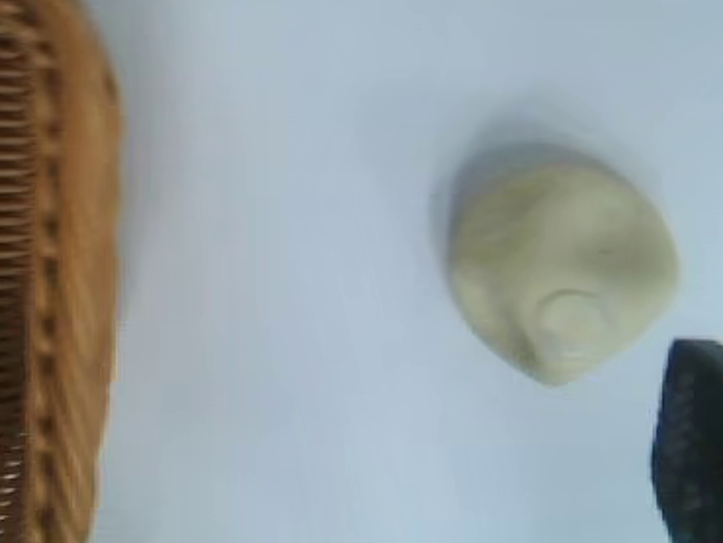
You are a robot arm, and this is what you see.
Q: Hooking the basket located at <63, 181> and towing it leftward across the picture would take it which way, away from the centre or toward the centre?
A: Away from the centre
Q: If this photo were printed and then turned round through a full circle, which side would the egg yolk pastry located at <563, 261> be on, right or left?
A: Right
